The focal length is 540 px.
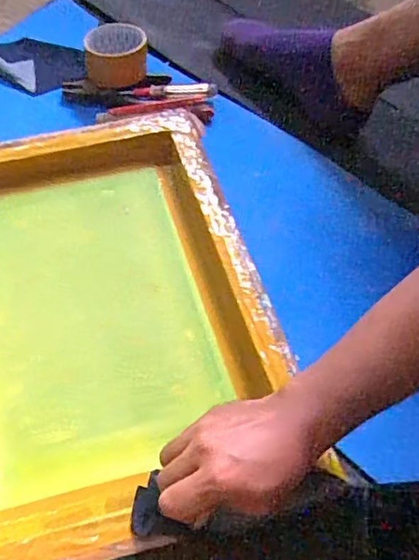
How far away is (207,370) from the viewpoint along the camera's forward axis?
1.790 ft

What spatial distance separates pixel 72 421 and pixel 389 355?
28.5cm

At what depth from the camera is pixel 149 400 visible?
52.6 centimetres

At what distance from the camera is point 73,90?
68.1 cm

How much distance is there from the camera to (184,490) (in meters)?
0.413

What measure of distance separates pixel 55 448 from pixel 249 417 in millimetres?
188

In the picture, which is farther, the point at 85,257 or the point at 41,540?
the point at 85,257

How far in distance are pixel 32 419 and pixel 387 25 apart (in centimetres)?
60.0

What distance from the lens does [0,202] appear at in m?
0.599

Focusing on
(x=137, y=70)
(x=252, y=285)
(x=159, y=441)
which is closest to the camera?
(x=159, y=441)

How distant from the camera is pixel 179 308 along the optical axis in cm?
58.1

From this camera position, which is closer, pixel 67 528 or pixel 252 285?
pixel 67 528

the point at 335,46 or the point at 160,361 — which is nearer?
the point at 160,361

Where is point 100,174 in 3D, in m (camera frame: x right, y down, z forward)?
(-0.136, -0.128, 0.639)

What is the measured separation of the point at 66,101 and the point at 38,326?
31.9 centimetres

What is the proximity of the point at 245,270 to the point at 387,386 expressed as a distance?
0.605 feet

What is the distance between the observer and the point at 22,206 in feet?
1.980

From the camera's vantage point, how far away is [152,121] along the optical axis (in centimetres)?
64.7

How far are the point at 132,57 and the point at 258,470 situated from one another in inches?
20.36

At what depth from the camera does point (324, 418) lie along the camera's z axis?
0.434m

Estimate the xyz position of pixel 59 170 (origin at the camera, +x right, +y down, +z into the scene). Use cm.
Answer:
(-18.3, -13.2, 62.3)

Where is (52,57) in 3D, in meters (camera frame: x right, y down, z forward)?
(-0.212, -0.298, 0.686)

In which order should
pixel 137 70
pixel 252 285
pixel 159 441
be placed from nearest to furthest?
1. pixel 159 441
2. pixel 252 285
3. pixel 137 70
